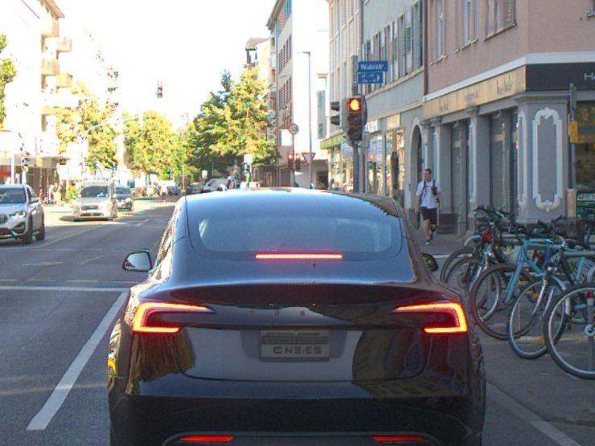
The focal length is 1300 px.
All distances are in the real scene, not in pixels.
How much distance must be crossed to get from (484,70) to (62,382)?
23.5 metres

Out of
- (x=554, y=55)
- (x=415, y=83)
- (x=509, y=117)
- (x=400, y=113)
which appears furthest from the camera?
(x=400, y=113)

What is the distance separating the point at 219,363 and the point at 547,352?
598 centimetres

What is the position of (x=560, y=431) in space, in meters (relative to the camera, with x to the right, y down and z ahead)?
(1.61, 1.21, 8.05)

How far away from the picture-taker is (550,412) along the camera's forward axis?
874 cm

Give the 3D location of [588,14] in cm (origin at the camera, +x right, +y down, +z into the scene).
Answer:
(606, -415, 2716)

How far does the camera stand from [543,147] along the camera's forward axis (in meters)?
27.4

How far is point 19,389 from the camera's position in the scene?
9.58m

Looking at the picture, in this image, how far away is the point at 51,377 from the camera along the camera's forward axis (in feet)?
33.4

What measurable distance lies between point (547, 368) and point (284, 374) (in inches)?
211

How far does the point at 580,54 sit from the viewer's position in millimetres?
27121

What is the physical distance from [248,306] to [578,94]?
888 inches

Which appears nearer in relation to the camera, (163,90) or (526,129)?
(526,129)

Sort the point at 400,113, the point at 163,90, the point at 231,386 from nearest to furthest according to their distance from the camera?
the point at 231,386
the point at 400,113
the point at 163,90

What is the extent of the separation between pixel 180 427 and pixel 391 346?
96 cm

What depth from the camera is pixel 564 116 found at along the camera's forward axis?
89.6 ft

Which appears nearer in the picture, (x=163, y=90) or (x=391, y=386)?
(x=391, y=386)

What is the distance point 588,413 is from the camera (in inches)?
338

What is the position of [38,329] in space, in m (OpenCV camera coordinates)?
(-2.69, 1.06, 13.45)

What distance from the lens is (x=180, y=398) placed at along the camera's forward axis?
5752 mm

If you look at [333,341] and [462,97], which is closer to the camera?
[333,341]

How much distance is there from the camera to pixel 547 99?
89.9ft

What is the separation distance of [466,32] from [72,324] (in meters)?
22.4
